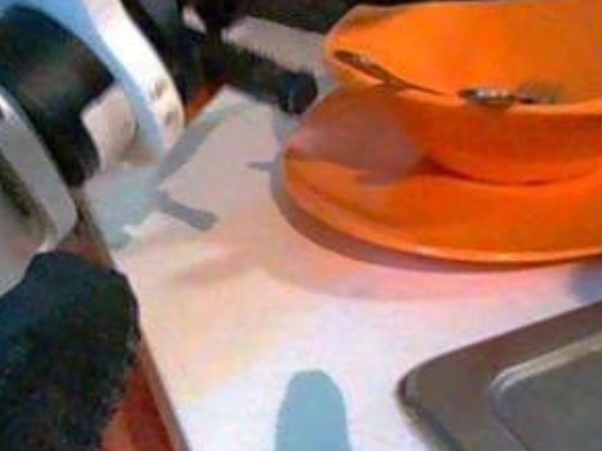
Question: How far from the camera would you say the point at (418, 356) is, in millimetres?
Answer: 289 mm

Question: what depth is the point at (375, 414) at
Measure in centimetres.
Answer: 26.6 cm

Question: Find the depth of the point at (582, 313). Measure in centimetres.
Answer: 29.1 cm

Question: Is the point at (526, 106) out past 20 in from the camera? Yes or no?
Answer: No

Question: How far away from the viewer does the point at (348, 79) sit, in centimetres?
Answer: 35.5 cm

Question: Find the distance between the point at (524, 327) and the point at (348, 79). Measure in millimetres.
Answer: 133 mm

